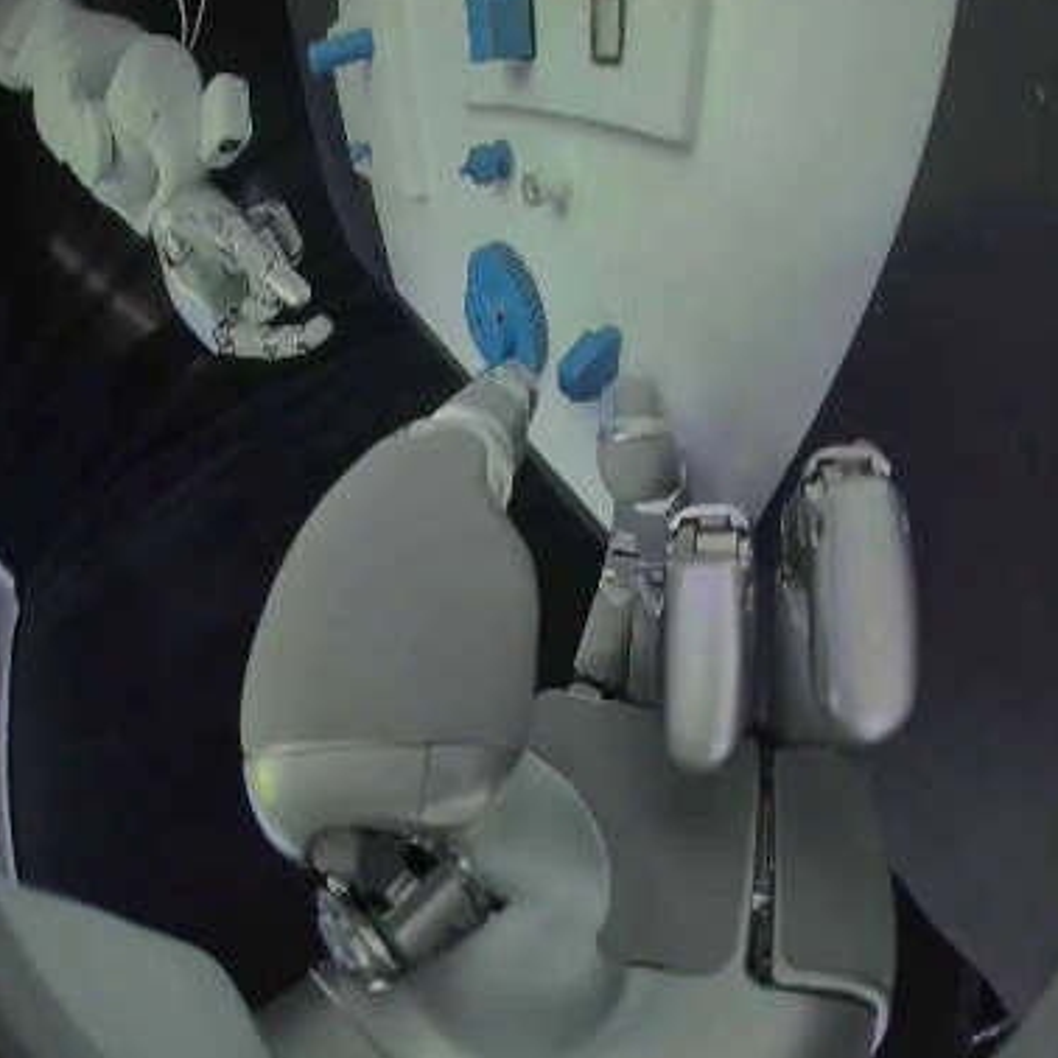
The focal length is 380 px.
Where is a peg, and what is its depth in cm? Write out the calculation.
Pixel: (586, 362)
Endpoints: (563, 393), (619, 337)
Size in pixels = sqrt((619 - 563)**2 + (393 - 337)**2) = 79 px
True size ~ 3.2 cm
Distance = focal length * true size / size in pixels = 380 * 3.2 / 79 = 15.4 cm
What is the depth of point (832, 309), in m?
0.084
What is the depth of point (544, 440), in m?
0.267
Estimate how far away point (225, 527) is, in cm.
64.0
